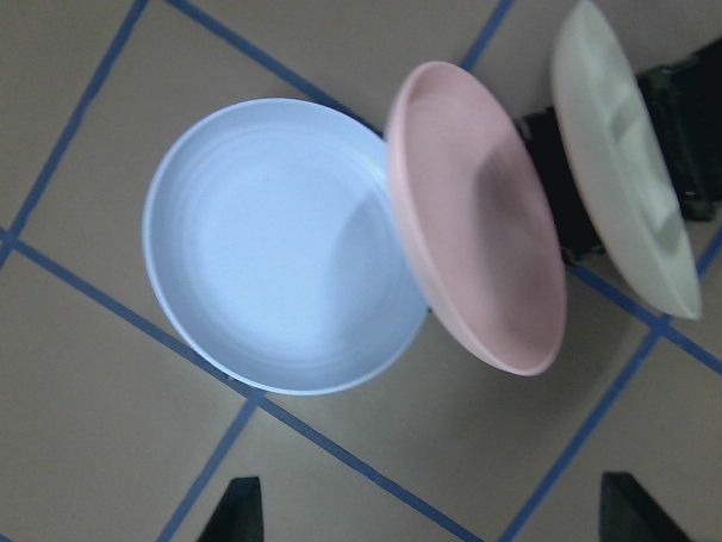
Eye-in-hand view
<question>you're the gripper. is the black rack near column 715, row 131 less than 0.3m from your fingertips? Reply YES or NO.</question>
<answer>NO.</answer>
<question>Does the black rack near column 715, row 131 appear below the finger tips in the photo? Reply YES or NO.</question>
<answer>NO.</answer>
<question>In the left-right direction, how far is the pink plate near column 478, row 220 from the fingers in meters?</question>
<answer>0.050m to the right.</answer>
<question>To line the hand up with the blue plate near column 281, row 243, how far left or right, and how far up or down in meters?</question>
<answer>0.095m to the left / 0.061m up.</answer>
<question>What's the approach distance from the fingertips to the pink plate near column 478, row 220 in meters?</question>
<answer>0.231m.</answer>
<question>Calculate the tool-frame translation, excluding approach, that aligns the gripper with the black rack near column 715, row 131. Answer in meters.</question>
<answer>0.233m to the right / 0.145m up.</answer>
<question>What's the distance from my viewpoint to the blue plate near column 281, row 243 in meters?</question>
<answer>0.430m.</answer>
